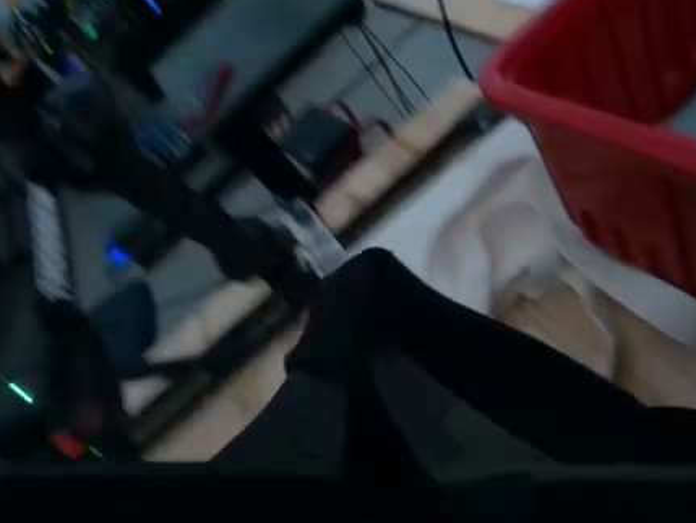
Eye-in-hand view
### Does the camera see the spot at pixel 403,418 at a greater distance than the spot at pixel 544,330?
no

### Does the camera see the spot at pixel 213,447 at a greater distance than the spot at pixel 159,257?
no

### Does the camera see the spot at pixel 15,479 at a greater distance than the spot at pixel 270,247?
no

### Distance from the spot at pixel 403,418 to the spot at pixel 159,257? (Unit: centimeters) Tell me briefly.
Looks like 104.1 cm.

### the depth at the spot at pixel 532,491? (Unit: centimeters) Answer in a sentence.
It's roughly 3.9 cm from the lens.

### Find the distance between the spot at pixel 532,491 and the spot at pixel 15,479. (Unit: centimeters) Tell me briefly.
3.6 cm

